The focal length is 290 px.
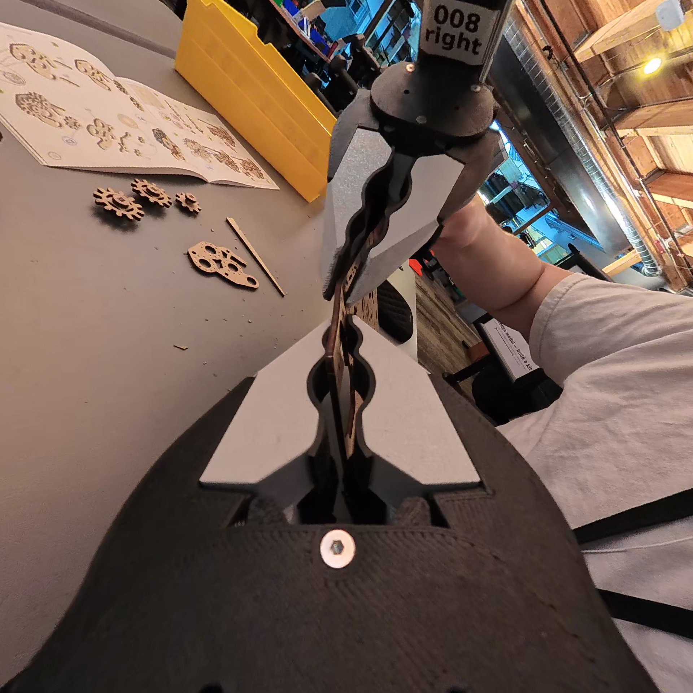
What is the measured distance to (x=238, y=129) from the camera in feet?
1.531

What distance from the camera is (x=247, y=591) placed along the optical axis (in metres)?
0.045

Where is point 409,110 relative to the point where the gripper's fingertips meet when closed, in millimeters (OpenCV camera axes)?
(36, -121, 14)

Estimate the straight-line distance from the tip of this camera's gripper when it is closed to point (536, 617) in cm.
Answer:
12.6

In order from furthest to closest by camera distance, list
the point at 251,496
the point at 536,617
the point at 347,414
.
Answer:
1. the point at 347,414
2. the point at 251,496
3. the point at 536,617

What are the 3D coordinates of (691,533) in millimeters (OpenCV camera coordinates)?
(242, 132, 205)

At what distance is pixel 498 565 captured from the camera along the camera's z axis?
0.048 m

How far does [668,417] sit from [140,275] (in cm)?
44.0

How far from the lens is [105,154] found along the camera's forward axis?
0.766ft

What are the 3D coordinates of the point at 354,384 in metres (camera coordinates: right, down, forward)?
(0.003, 0.015, 0.112)

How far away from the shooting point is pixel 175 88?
404mm

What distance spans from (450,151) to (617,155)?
6683mm

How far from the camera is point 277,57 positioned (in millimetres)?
553

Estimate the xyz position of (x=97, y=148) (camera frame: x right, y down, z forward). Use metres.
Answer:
(-0.197, -0.157, 0.230)

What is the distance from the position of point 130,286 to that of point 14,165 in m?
0.100

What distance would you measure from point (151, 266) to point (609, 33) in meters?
5.818

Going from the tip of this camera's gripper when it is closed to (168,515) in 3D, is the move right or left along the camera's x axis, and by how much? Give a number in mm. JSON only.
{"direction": "left", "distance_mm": 35}

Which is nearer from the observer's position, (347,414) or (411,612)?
(411,612)

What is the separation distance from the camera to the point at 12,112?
201 millimetres

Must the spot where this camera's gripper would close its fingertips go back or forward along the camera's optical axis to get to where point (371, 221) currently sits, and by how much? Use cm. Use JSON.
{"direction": "forward", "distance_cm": 4.1}

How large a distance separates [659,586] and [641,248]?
22.968ft

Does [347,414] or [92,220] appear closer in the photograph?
[92,220]

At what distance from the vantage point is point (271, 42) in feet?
11.304

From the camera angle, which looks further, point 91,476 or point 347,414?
point 347,414

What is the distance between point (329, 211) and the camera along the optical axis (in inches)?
6.11

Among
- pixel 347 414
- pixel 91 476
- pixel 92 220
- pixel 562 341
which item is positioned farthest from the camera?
pixel 562 341

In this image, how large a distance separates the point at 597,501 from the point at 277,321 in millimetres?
321
